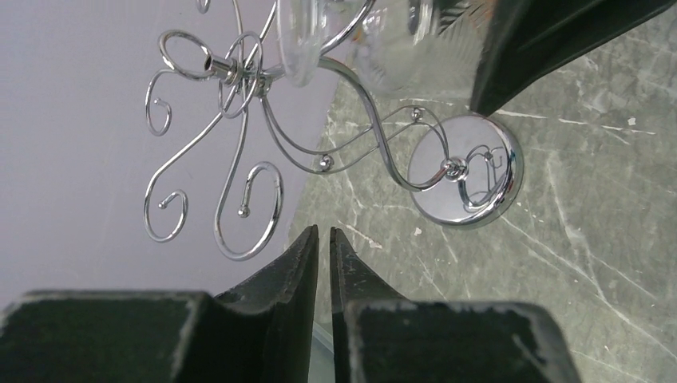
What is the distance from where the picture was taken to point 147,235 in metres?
0.529

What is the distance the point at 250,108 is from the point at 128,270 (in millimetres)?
317

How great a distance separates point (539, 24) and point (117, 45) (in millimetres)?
480

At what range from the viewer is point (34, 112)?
40.2cm

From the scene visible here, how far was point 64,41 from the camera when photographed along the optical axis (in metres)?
0.399

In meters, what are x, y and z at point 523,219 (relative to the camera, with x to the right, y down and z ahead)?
(0.209, 0.029, 0.387)

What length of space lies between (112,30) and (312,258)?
466mm

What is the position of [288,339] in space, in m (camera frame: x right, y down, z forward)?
(-0.009, 0.028, 0.066)

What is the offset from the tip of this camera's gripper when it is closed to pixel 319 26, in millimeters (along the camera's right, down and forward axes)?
(-1, -88, -4)

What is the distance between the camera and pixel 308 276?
0.104 meters

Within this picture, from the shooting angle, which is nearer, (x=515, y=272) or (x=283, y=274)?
(x=283, y=274)

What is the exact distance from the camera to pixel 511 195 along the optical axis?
1.302 ft

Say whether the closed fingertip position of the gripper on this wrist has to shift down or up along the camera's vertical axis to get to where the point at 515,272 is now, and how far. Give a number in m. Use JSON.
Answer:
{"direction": "down", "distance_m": 0.071}

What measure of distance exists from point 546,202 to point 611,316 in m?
0.122

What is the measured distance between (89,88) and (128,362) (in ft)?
1.686

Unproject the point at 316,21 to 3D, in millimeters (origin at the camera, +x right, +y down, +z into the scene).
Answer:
(-9, -73, 144)

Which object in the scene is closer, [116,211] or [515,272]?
[515,272]

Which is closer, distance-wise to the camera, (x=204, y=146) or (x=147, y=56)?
(x=147, y=56)

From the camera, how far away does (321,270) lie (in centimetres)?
60.4

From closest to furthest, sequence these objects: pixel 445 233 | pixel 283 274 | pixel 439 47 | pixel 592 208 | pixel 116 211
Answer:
pixel 283 274, pixel 439 47, pixel 592 208, pixel 445 233, pixel 116 211

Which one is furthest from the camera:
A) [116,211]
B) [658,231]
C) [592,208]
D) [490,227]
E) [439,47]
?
[116,211]

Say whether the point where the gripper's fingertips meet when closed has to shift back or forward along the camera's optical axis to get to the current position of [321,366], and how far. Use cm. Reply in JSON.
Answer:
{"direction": "forward", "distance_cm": 24.5}

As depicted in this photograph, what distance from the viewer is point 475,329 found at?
1.27 inches

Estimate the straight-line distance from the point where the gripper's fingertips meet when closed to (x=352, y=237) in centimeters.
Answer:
41.8

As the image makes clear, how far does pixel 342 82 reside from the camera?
2.087 ft

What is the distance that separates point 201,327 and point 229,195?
0.584 meters

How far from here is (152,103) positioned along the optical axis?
47.7 centimetres
